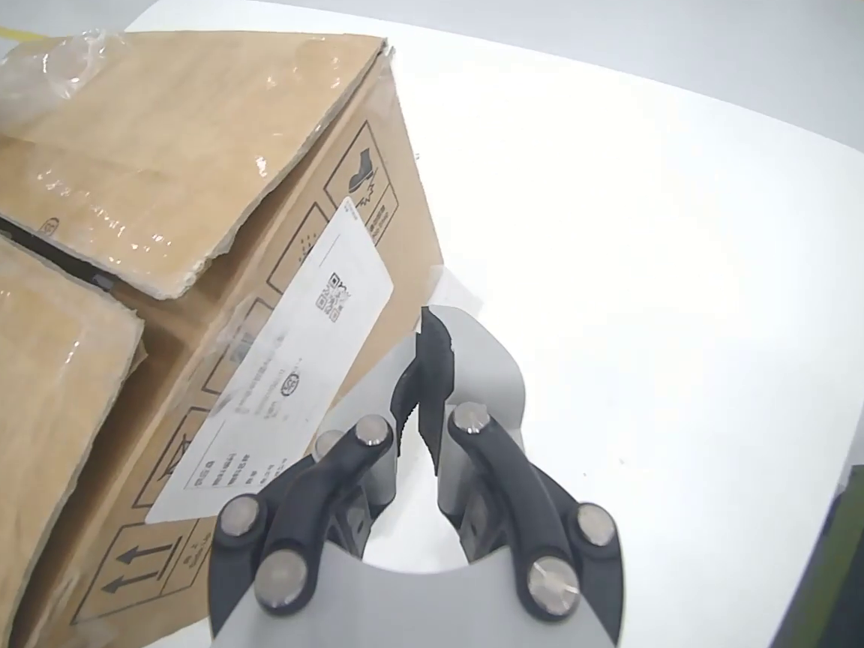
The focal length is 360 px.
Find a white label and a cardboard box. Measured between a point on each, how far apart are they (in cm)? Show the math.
White label: at (260, 427), depth: about 14.1 cm
Cardboard box: at (226, 146), depth: about 12.1 cm
Offset across the image: about 10.1 cm
Depth offset = 14.1 - 12.1 = 2.0 cm
Distance = sqrt(offset across the image^2 + depth offset^2) = sqrt(10.1^2 + 2.0^2) = 10.3 cm
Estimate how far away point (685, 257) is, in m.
0.24
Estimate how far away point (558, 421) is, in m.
0.23
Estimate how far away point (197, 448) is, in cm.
11.4
